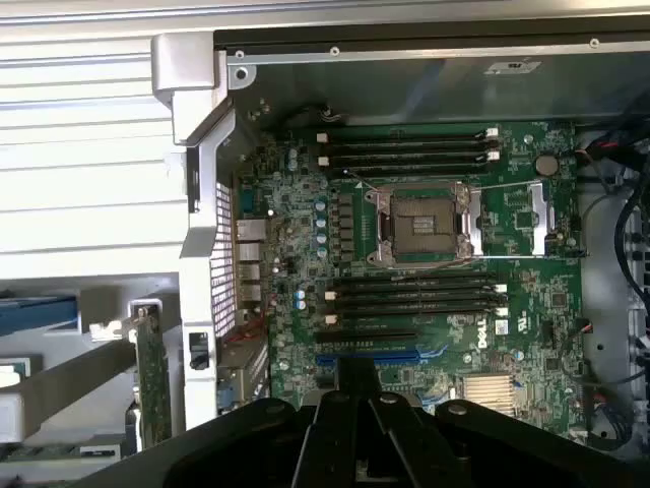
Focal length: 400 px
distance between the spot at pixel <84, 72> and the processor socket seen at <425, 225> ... 35.5 cm
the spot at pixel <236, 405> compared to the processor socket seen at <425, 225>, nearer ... the spot at pixel <236, 405>
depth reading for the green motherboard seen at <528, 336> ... 35.6 cm
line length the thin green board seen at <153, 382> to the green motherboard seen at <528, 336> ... 32.4 cm
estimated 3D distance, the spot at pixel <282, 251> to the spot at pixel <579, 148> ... 28.2 cm
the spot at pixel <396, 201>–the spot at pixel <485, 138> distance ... 9.3 cm
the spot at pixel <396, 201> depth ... 35.6 cm
